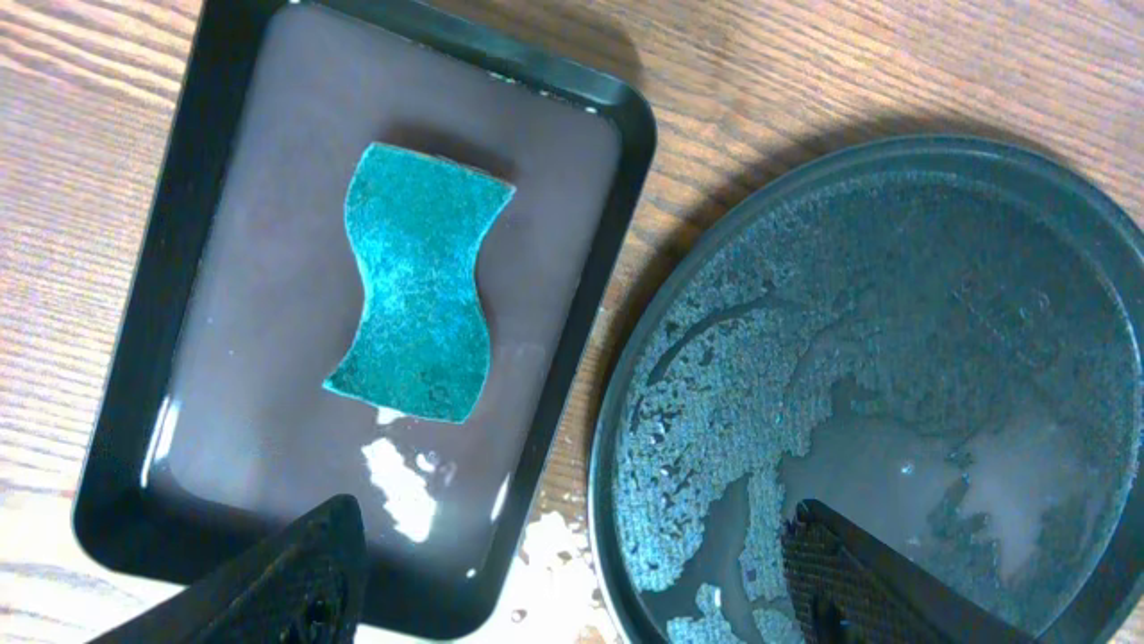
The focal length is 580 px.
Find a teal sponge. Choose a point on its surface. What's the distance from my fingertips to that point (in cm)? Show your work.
Where the fingertips would meet: at (570, 528), depth ~ 9.5 cm
Teal sponge: at (420, 283), depth ~ 25.7 cm
Forward = object depth - fingertip depth = 25.7 - 9.5 = 16.2 cm
Right of the fingertips ~ -6.8 cm
Down from the fingertips ~ -5.1 cm
Total distance = sqrt(forward**2 + right**2 + down**2) = sqrt(16.2**2 + (-6.8)**2 + (-5.1)**2) = 18.3 cm
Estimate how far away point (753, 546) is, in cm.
32.8
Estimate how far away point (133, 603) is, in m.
0.292
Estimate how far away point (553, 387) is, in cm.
29.2
